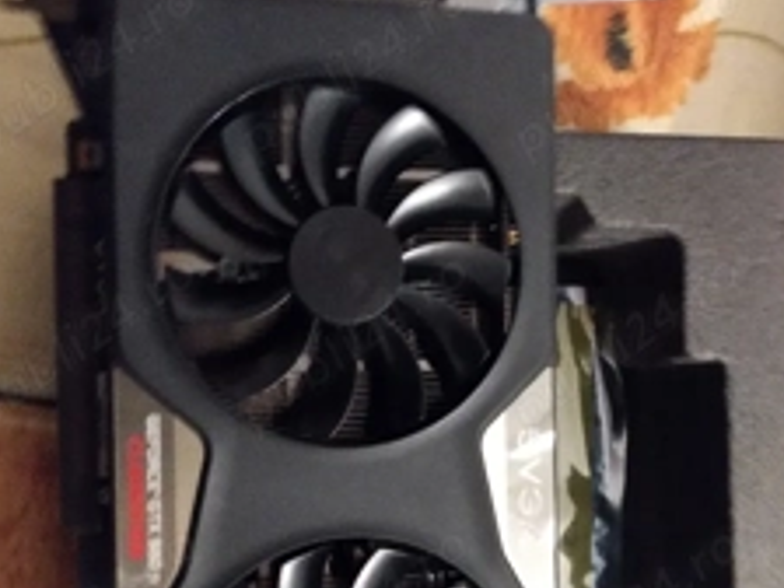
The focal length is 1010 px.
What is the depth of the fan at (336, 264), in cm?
25.0
